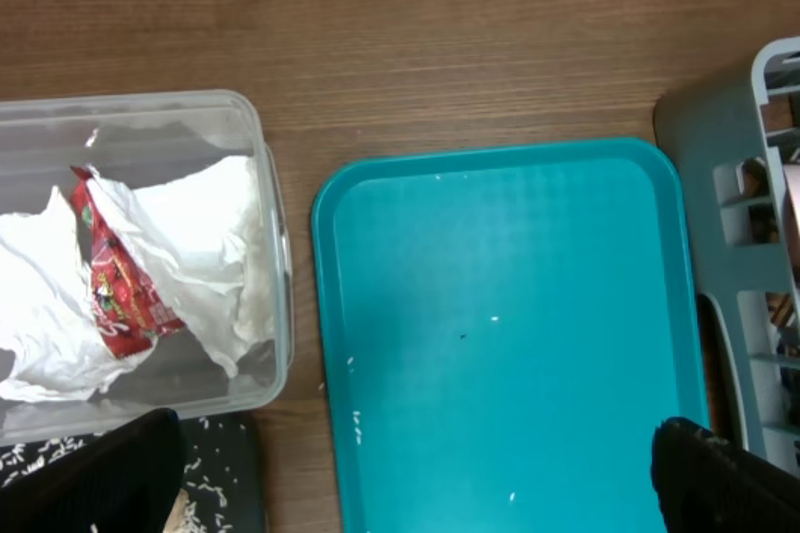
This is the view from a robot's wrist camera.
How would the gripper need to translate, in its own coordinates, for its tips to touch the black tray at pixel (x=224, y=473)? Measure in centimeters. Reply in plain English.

Expressed in the hand's own frame, the displacement to the black tray at pixel (x=224, y=473) is 14.7 cm left, 22.9 cm down and 18.6 cm forward.

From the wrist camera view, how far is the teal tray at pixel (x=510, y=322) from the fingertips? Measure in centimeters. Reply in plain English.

The teal tray at pixel (x=510, y=322) lies roughly 31.3 cm from the fingertips.

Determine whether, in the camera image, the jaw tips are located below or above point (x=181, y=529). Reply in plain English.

In the camera image, the jaw tips are above point (x=181, y=529).

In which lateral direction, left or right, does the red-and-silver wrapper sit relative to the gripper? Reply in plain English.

Relative to the end effector, the red-and-silver wrapper falls on the left.

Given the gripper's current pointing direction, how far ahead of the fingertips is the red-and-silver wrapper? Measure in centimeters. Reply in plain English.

Projected onto the approach axis, the distance from the fingertips to the red-and-silver wrapper comes to 21.6 cm.

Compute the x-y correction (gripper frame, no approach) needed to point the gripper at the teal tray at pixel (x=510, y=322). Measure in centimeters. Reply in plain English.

The in-plane displacement from the gripper axis to the teal tray at pixel (x=510, y=322) amounts to 7.3 cm right and 14.7 cm down.

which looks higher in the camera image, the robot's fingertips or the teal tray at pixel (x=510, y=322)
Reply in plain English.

The teal tray at pixel (x=510, y=322) is higher in the camera image.

